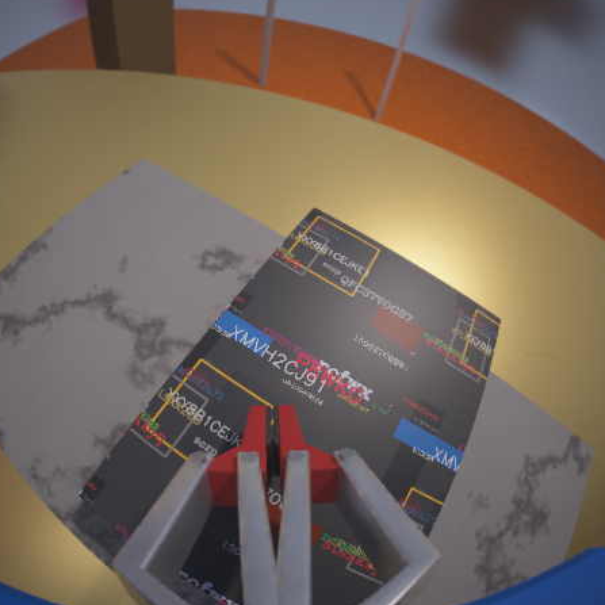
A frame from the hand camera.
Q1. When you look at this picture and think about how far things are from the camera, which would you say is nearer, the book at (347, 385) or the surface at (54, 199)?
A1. the book at (347, 385)

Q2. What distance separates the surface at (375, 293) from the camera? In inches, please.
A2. 7.4 inches

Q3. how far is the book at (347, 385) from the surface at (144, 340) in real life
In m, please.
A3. 0.112 meters

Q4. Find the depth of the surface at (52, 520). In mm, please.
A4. 119 millimeters

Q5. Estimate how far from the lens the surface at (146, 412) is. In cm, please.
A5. 13.5 centimeters

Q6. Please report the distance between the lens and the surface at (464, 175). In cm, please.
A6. 32.5 centimeters

